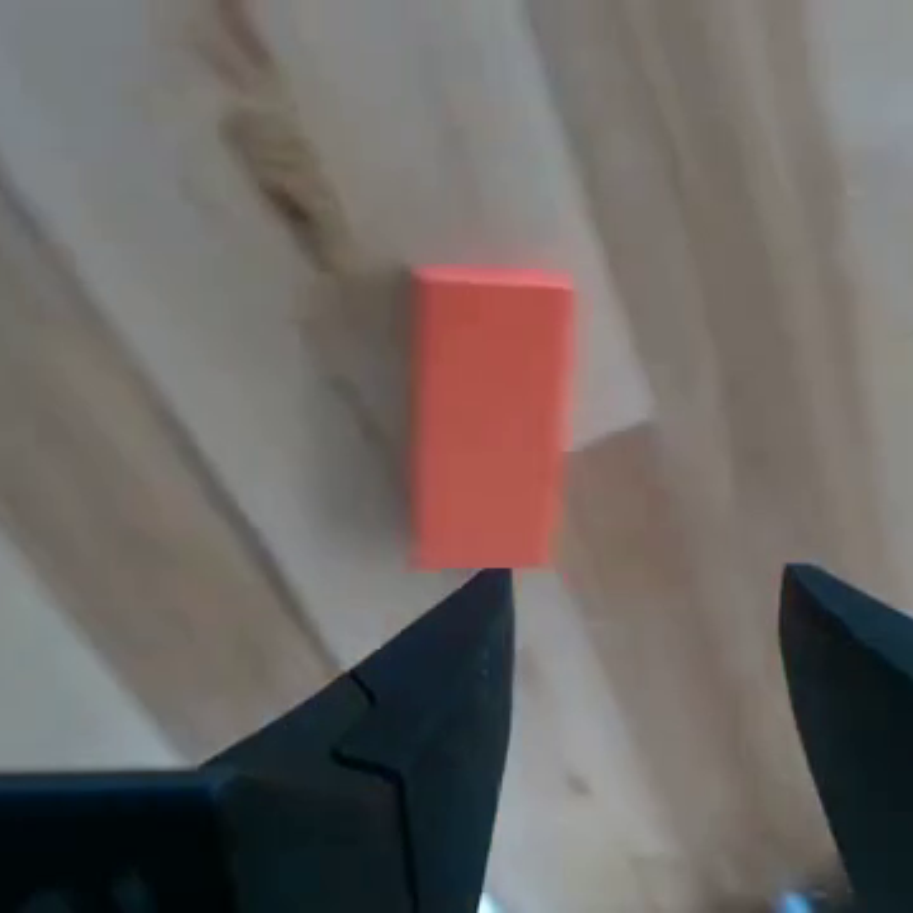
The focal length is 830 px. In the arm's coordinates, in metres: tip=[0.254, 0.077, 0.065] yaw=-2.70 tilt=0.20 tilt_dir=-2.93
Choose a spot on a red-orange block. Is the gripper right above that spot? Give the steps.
Red-orange block: at (493, 313)
Going straight down, the gripper lands at: (571, 429)
Error right in the image ~ -0.015 m
Error up in the image ~ 0.025 m
Image right, in the arm's axes = (cos(yaw), sin(yaw)) = (cos(-2.70), sin(-2.70)) = (-0.904, -0.427)
Image up, in the arm's axes = (-sin(yaw), cos(yaw)) = (0.427, -0.904)
Move = error right * image right + error up * image up = -0.015 * (-0.904, -0.427) + 0.025 * (0.427, -0.904) = (0.024, -0.016) m
Goal = tip + move = (0.254, 0.077) + (0.024, -0.016) = (0.278, 0.061) m
Length of the move = sqrt(0.024**2 + (-0.016)**2) = 0.029 m
Lined up (within 0.02 m)? 0.029 >= 0.02, so no
